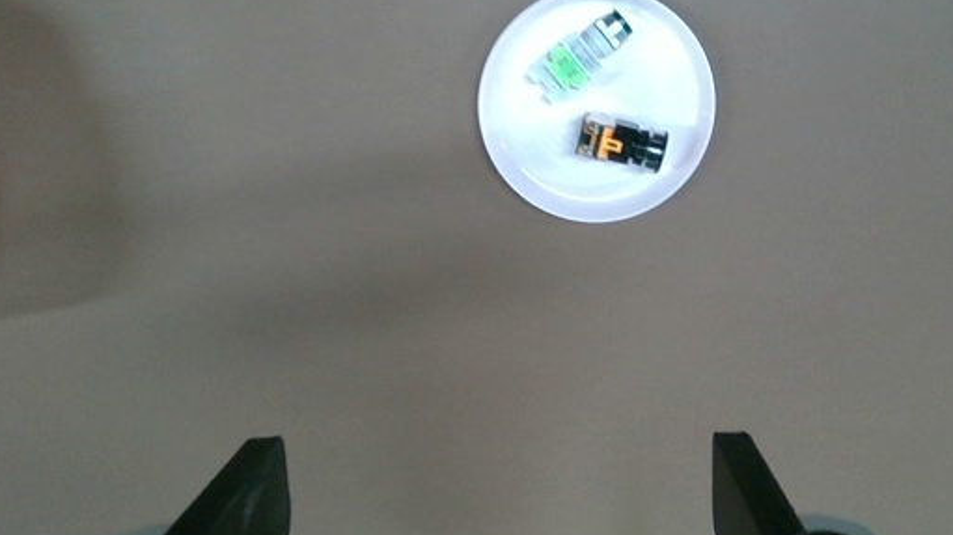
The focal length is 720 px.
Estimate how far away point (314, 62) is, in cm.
56.6
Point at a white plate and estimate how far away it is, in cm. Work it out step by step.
Location: (651, 84)
Edge pixels: (478, 103), (715, 103)
Size in pixels = 715 - 478 = 237 px
Real size ≈ 18.5 cm
Depth = focal length · real size / size in pixels = 720 · 18.5 / 237 = 56.2 cm
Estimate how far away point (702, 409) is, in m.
0.63
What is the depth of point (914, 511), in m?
0.66
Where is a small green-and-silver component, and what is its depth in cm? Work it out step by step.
Location: (569, 66)
Edge pixels: (543, 87), (623, 21)
Size in pixels = √((623 - 543)² + (87 - 21)²) = 104 px
Real size ≈ 7.9 cm
Depth = focal length · real size / size in pixels = 720 · 7.9 / 104 = 54.7 cm
